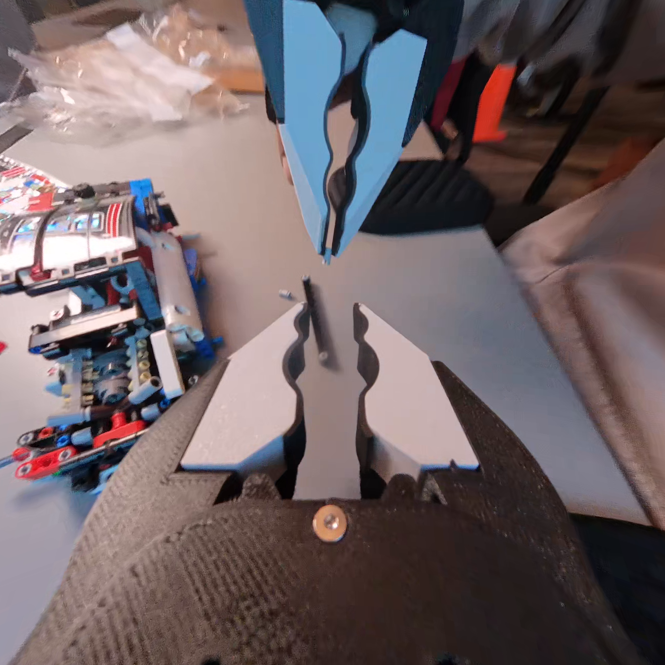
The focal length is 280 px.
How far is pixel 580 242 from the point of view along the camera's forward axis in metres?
0.262

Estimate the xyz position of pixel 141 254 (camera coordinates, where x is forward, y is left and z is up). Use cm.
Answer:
(19.4, 13.3, 5.5)

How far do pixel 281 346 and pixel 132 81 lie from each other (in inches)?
22.23

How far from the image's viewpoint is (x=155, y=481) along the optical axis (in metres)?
0.060

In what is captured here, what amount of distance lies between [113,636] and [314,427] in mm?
141

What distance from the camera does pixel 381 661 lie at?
3.7cm

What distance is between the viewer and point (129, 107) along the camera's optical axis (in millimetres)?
393

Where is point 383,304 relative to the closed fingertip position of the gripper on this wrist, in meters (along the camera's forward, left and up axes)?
(0.086, -0.044, 0.009)

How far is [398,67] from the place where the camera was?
0.412 feet

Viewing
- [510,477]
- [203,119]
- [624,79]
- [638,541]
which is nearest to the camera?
[510,477]

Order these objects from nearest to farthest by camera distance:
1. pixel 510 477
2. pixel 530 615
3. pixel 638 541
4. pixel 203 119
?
pixel 530 615 < pixel 510 477 < pixel 638 541 < pixel 203 119

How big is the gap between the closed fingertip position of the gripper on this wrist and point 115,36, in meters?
0.652

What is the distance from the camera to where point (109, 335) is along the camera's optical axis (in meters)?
0.157

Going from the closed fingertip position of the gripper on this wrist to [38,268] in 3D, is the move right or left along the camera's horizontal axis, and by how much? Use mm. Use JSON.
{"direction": "left", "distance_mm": 158}

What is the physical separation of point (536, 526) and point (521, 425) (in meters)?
0.157

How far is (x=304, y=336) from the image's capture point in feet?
0.416

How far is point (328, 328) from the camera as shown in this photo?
222 millimetres

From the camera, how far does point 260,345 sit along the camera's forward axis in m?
0.102

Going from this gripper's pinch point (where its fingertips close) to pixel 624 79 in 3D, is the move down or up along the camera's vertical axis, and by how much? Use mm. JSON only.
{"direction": "up", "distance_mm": 196}

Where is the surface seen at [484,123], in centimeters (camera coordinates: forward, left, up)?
(218.0, -118.9, 163.0)

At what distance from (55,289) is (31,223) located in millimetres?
51

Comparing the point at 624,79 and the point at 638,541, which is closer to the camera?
the point at 638,541

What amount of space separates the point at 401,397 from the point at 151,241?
0.201 meters

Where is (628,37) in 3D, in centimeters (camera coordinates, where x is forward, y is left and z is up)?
(20.8, -22.0, 21.9)

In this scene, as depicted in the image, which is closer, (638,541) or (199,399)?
(199,399)

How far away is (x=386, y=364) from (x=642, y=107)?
4.165 meters

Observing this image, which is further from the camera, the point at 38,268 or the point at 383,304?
the point at 383,304
